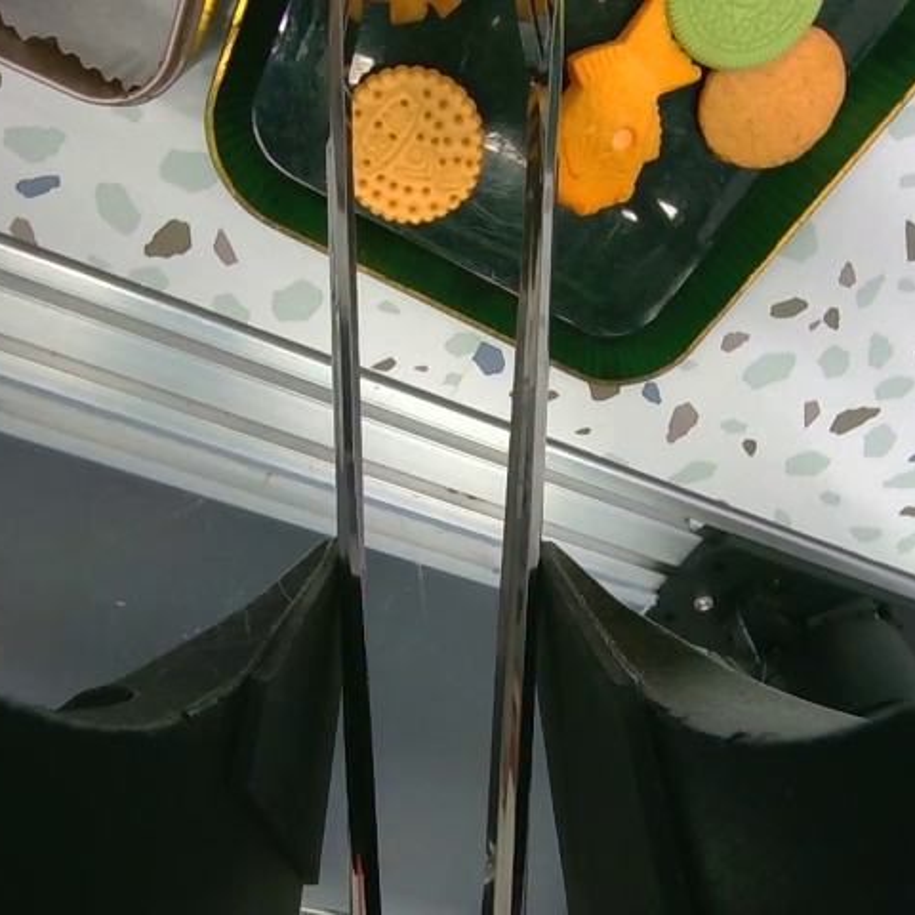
### Going by the picture alone, is the green round up or down from the dark green tray at (645, 281)? One word.
up

### Which side of the jaws is the dark green tray at (645, 281) on in the picture, left or right?
right

### Does the green round need to be pushed right or left to be horizontally centred in the photo?
left

